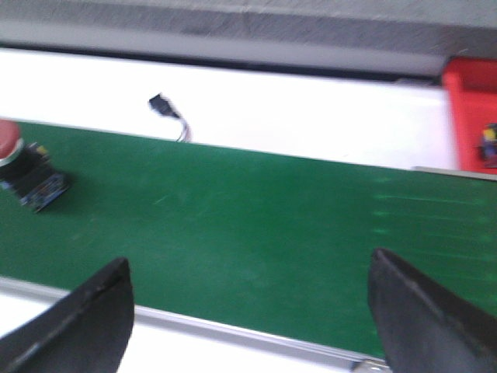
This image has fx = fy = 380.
Distance from the end of the fingers to the red tray at [470, 112], please. (Unit: centimetres) Digits only.
Answer:
39.7
